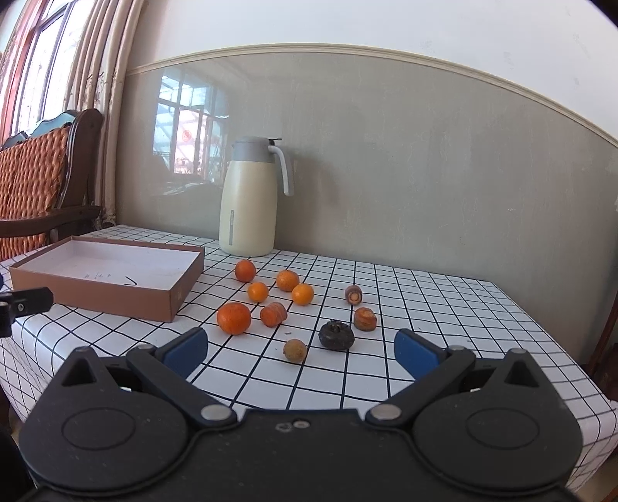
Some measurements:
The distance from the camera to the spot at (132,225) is 0.87 meters.
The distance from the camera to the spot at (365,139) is 0.67 meters.
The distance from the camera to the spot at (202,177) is 0.78 meters.
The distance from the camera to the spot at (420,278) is 0.64 meters.
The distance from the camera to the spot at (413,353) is 0.11 meters.
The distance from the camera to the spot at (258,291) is 0.44 meters.
